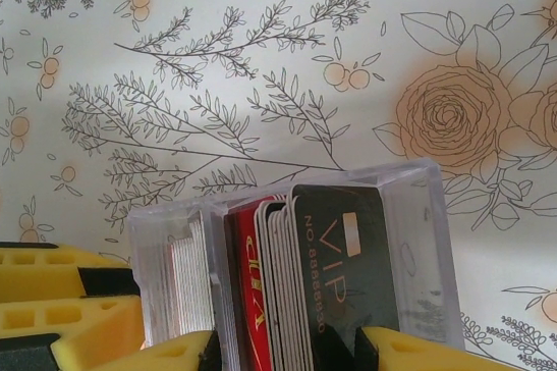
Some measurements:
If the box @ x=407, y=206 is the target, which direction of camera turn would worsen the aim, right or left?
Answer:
Left.
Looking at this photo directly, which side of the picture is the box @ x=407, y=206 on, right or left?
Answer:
Right.
